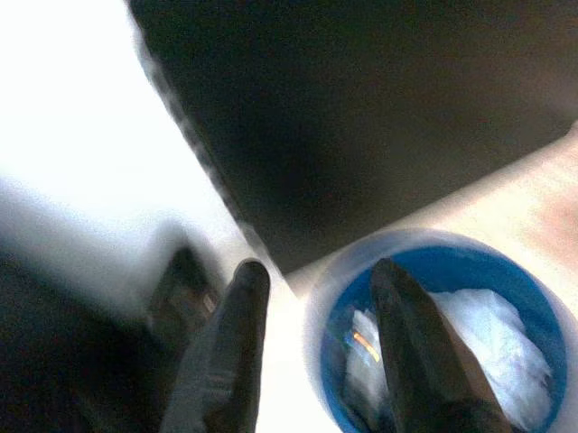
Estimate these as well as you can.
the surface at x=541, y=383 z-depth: 0.461 metres
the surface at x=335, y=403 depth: 0.445 metres
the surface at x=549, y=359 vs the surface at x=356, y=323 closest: the surface at x=549, y=359
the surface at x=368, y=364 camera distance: 0.586 metres
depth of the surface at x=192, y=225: 0.794 metres
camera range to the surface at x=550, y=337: 0.452 metres
